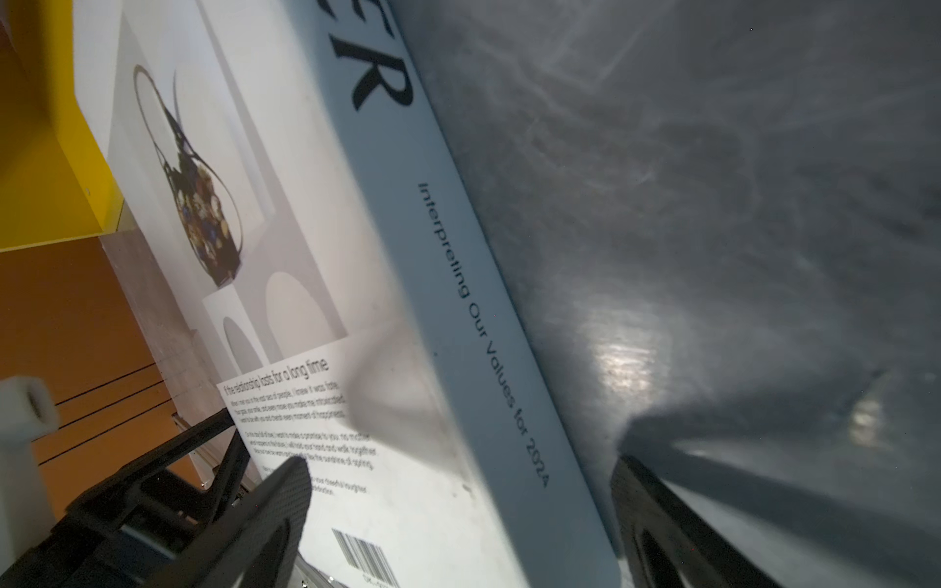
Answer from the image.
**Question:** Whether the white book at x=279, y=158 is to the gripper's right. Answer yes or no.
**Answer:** no

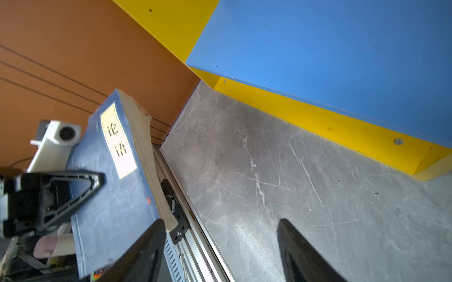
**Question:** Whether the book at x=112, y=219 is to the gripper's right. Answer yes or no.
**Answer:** no

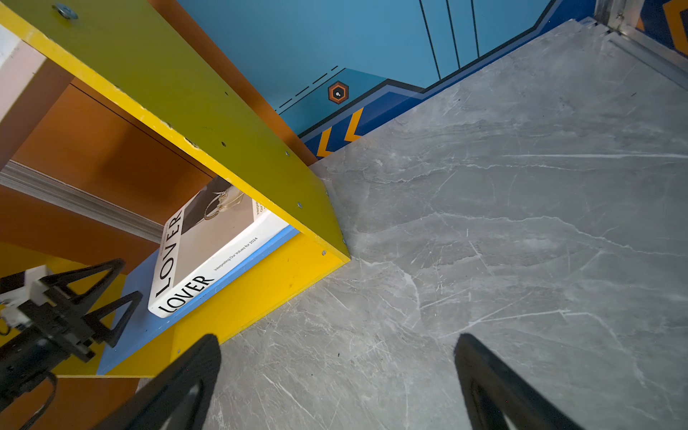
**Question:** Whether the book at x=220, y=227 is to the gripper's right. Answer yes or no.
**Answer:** no

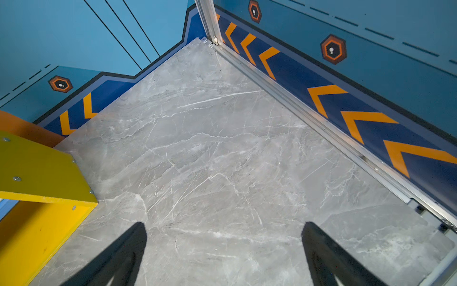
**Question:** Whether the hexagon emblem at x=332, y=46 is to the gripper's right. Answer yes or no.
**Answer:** yes

